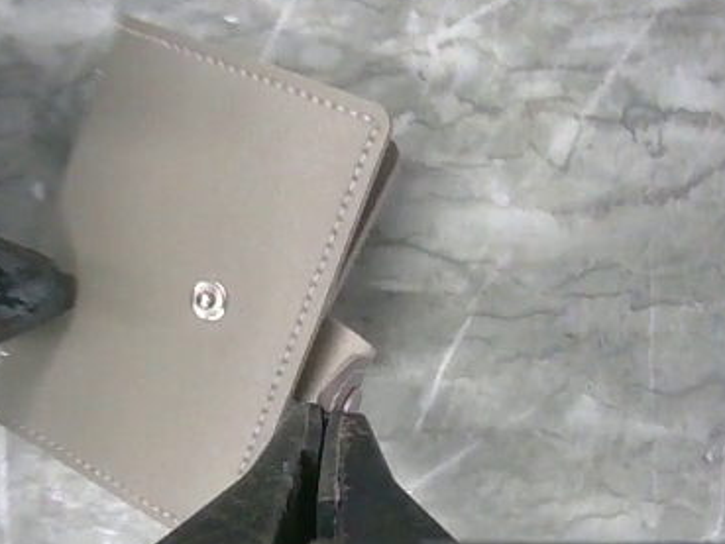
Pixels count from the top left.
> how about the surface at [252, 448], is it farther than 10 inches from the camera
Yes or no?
no
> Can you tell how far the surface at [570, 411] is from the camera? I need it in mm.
202 millimetres
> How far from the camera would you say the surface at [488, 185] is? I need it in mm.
204 millimetres
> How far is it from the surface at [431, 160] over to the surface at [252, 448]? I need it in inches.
3.1 inches
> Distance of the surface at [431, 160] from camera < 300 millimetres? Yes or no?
yes
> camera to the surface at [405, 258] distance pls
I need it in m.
0.207 metres
